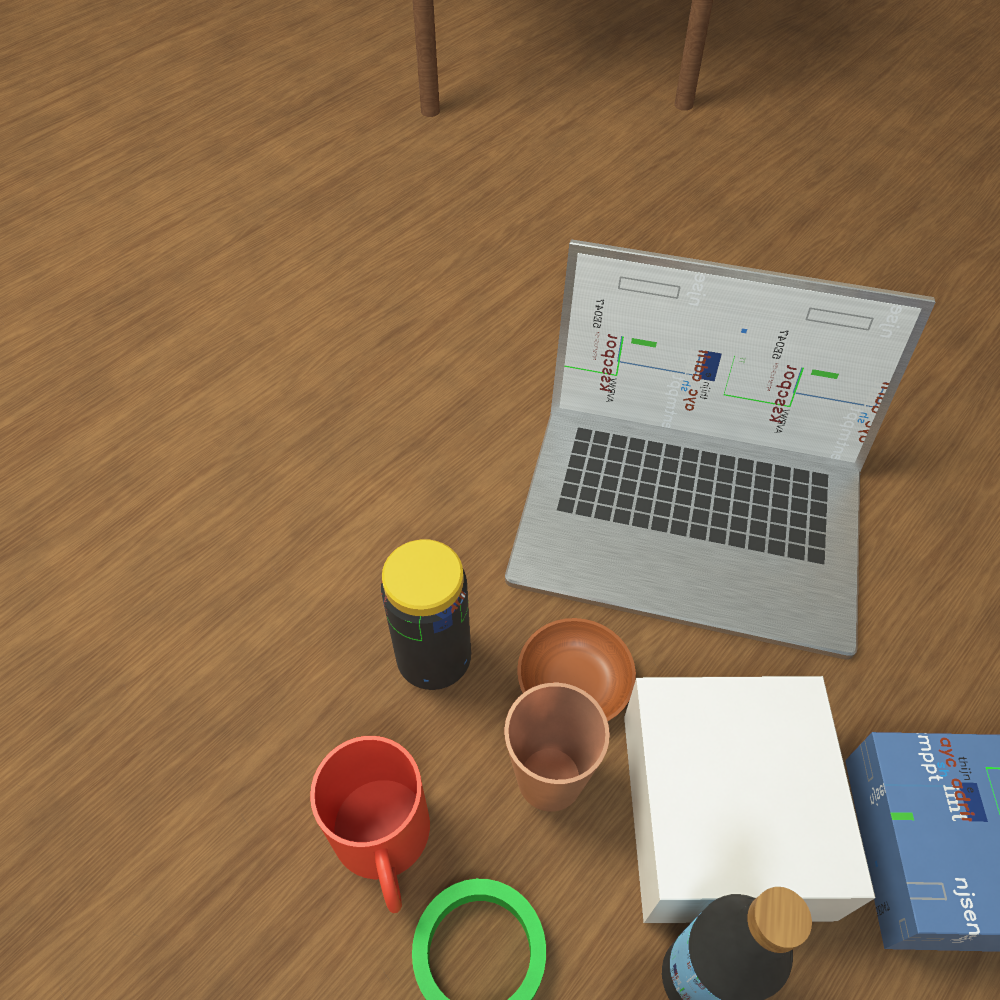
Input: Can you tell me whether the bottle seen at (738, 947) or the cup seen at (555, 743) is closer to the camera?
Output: The bottle
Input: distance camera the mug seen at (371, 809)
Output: Roughly 72.8 centimeters
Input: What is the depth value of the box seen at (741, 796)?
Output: Roughly 65.3 centimeters
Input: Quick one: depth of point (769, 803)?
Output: Roughly 65.0 centimeters
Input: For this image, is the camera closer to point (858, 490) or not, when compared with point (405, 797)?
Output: Nope
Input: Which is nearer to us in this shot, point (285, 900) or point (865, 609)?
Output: Point (285, 900)
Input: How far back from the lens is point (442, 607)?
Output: Roughly 67.7 centimeters
